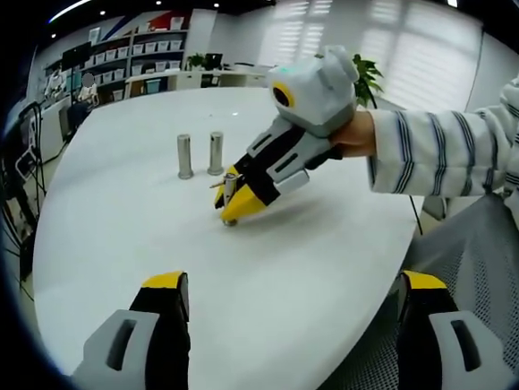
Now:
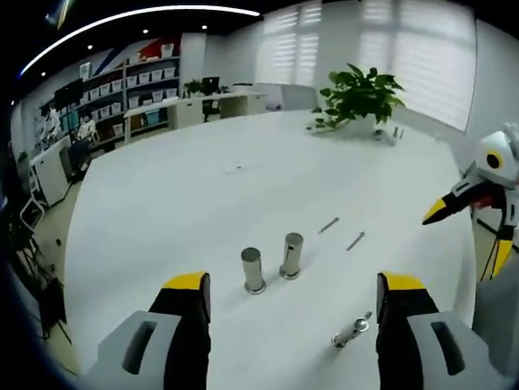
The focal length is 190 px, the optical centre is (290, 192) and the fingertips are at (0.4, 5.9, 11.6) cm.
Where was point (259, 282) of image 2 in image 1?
[188, 168]
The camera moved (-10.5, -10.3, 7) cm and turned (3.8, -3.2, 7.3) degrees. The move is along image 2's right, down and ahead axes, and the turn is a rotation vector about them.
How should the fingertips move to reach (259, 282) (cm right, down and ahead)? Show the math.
In image 1: (188, 168)
Lens distortion: too large to triangulate
Depth by eye ≈ 19.6 cm
Right of the camera ≈ -3.4 cm
Down from the camera ≈ 10.2 cm
Offset = (right, down, depth) - fingertips = (-3.4, 10.2, 19.6) - (0.4, 5.9, 11.6) = (-3.8, 4.3, 8.0) cm
Between the fingers? no
